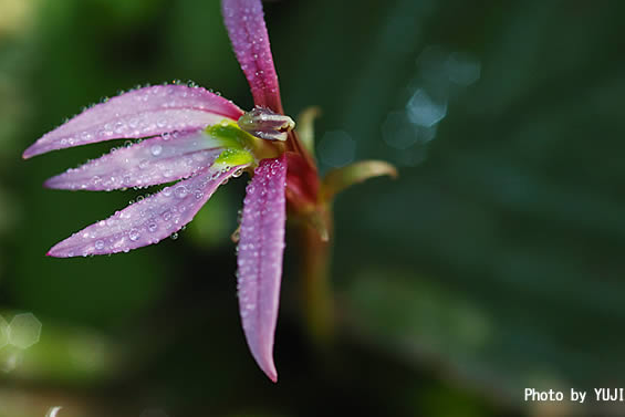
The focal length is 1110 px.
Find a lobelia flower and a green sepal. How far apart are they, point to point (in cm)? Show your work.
Lobelia flower: pixel (206, 164), depth ≈ 6.2 cm
Green sepal: pixel (353, 176), depth ≈ 6.5 cm
Gap across the image ≈ 0.8 cm
Depth gap = 6.5 - 6.2 = 0.3 cm
Straight-line distance = sqrt(gap across the image^2 + depth gap^2) = sqrt(0.8^2 + 0.3^2) = 0.9 cm
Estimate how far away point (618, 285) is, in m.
0.09
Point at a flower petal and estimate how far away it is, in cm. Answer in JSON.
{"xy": [261, 259], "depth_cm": 5.6}
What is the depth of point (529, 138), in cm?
9.7
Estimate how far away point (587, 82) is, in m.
0.10
